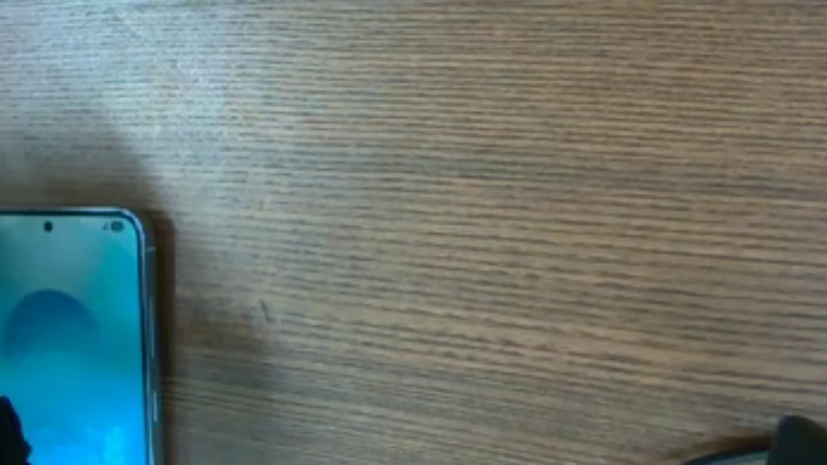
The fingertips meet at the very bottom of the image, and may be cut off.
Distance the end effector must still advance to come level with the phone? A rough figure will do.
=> 13 centimetres.
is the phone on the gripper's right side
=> Nope.
